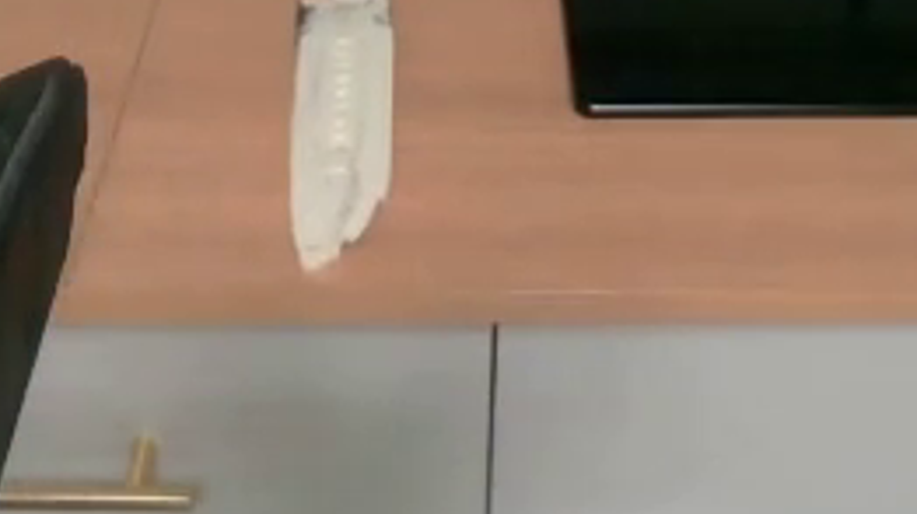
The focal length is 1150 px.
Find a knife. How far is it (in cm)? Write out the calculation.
Position in the image: (344, 113)
Opposite edges: (295, 64), (393, 64)
Size in pixels = 393 - 295 = 98 px
Physical size ≈ 3.9 cm
Depth = focal length × physical size / size in pixels = 1150 × 3.9 / 98 = 45.8 cm
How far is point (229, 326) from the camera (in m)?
0.411
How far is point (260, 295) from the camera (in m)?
0.387
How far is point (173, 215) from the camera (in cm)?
40.5
